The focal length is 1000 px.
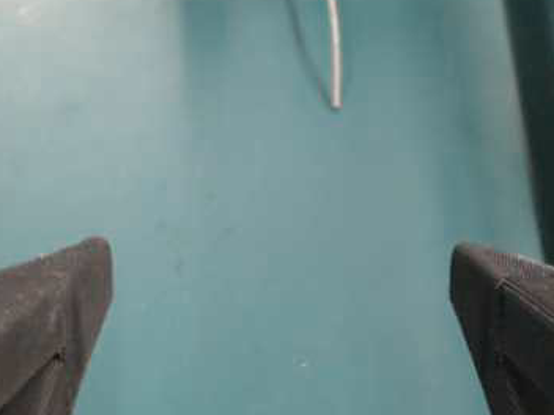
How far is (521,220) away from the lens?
28.1 centimetres

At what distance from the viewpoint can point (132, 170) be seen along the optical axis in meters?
0.291

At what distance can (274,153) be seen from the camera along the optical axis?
293mm

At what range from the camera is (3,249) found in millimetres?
280

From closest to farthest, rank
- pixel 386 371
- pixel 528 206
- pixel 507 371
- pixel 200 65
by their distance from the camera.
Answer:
1. pixel 507 371
2. pixel 386 371
3. pixel 528 206
4. pixel 200 65

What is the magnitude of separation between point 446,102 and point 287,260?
0.229 ft

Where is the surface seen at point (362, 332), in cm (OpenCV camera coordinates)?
(2.3, 3.3, 26.7)

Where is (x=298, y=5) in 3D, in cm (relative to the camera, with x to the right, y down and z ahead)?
(0.7, -6.4, 31.8)

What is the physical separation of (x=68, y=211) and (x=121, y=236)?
0.059ft

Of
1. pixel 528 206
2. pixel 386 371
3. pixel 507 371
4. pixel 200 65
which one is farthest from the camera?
pixel 200 65

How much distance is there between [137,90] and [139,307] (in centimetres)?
7.1

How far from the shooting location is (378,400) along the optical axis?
0.258 metres

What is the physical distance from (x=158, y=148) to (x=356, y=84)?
0.063 m

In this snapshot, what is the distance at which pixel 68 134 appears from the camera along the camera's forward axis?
0.976ft

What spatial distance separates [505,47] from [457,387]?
0.110 meters

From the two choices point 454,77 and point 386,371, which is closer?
point 386,371

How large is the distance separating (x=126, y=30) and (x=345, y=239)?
0.099m

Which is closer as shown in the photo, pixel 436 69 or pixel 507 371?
pixel 507 371

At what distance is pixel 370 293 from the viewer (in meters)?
0.272

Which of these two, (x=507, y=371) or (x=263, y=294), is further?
(x=263, y=294)

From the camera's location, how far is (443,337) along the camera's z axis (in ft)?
0.871

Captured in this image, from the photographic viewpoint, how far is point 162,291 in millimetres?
273

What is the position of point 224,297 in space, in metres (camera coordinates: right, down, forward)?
(-0.014, 0.025, 0.272)
